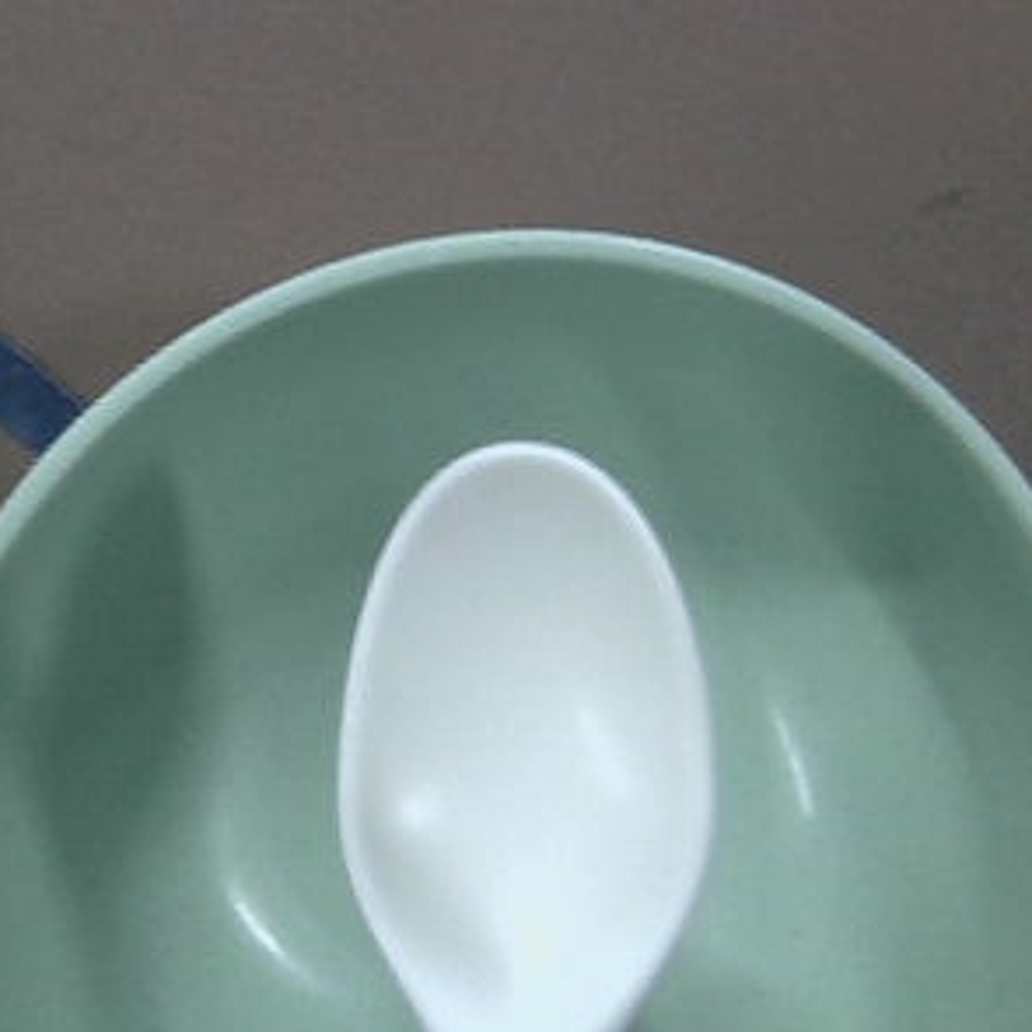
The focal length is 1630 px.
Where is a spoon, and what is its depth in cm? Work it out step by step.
Pixel: (522, 718)
Opposite edges: (351, 878), (697, 878)
Apparent size = 697 − 351 = 346 px
Actual size ≈ 3.3 cm
Distance from the camera = focal length × actual size ÷ apparent size = 1630 × 3.3 ÷ 346 = 15.5 cm
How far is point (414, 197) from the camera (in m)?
0.222
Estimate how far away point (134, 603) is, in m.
0.191
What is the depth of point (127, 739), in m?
0.198
